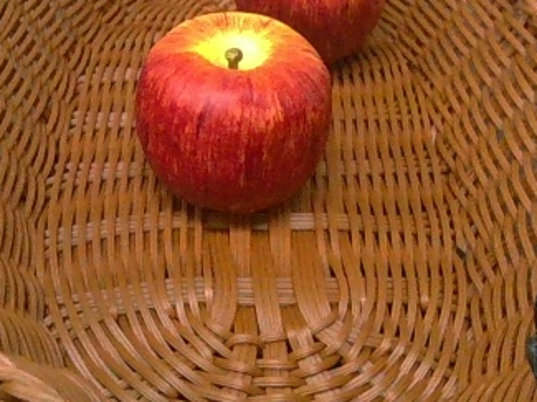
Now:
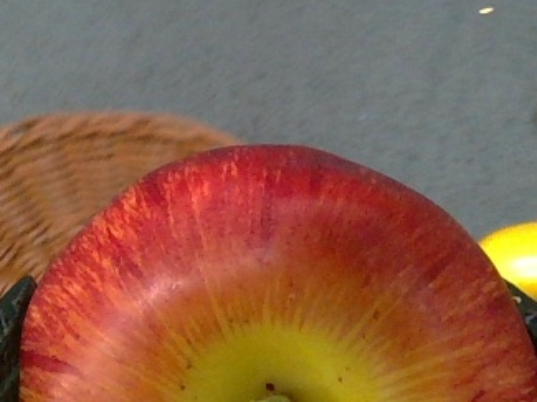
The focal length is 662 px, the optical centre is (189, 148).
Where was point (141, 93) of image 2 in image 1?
out of view
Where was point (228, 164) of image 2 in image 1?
moved
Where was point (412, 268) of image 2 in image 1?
moved
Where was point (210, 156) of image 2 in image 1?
moved
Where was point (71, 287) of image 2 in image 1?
moved
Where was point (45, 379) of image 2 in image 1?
moved
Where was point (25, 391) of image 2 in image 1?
on the gripper
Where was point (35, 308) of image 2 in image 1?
on the gripper
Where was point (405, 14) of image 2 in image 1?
out of view
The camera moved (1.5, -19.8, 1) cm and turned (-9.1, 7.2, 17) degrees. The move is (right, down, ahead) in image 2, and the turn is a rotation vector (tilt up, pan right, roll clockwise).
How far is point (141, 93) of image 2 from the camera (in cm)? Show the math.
Same point in image 1: out of view, so can't triangulate
Depth by eye ≈ 42.0 cm
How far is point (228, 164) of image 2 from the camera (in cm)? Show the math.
Same point in image 1: it moved, so can't triangulate
Depth by eye ≈ 8.0 cm
